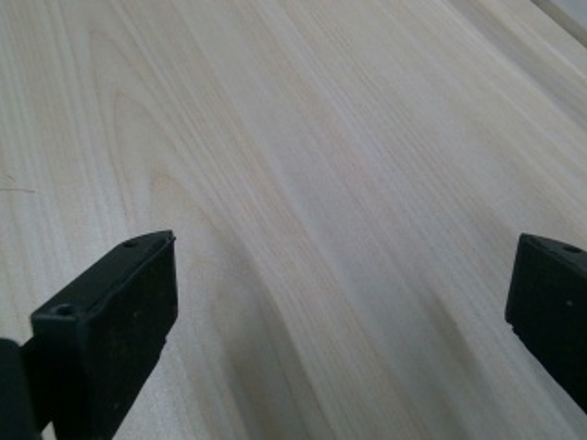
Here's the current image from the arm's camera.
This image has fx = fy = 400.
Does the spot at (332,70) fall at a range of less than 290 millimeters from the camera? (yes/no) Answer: yes
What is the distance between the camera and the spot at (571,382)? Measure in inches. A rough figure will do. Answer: Its depth is about 3 inches.
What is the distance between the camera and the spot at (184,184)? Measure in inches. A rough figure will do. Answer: Maybe 6 inches.
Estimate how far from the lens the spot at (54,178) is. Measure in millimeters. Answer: 148 millimeters from the camera.
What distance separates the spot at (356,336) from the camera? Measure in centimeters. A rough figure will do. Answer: 12 centimeters.
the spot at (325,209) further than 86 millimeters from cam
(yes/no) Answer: yes
